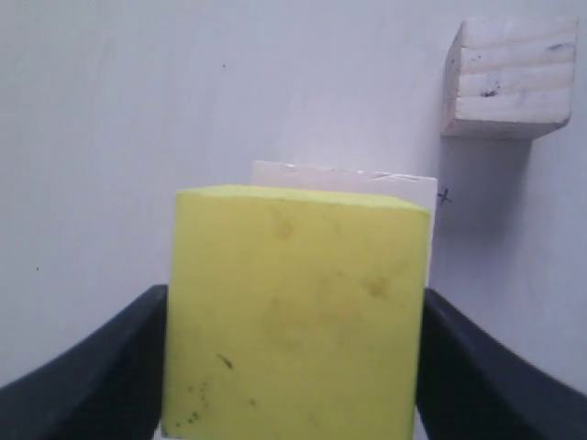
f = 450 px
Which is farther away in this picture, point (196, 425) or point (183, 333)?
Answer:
point (183, 333)
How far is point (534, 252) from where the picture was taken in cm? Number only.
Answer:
25.3
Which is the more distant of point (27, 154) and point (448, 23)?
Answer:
point (27, 154)
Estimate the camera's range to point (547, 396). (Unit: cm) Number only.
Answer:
7.0
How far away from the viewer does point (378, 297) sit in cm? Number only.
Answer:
9.0
